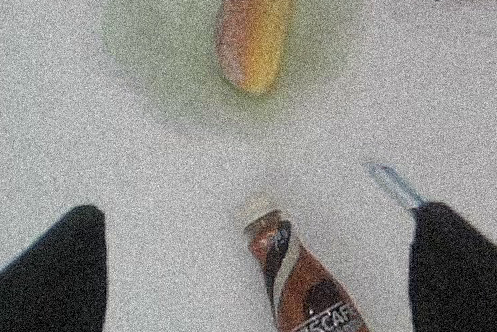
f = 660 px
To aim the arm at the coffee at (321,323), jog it five centimetres right and twenty-five centimetres down.
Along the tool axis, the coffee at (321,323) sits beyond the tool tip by twenty-six centimetres.
